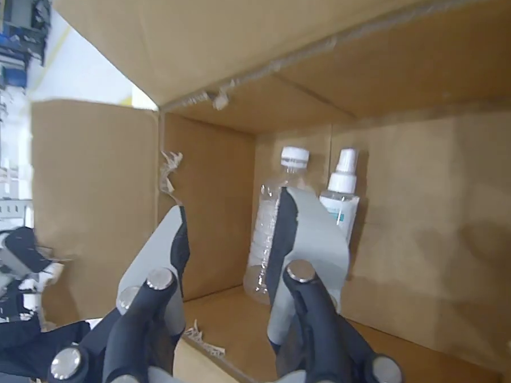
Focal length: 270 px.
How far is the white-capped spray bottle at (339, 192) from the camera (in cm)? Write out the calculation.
True size: about 3.5 cm
Edge pixels: (326, 189), (358, 197)
Size in the image = sqrt((358 - 326)^2 + (197 - 189)^2) = 33 px
Distance = focal length * true size / size in the image = 270 * 3.5 / 33 = 28.6 cm
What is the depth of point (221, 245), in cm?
35.1
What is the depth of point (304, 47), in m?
0.161
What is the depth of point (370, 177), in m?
0.277
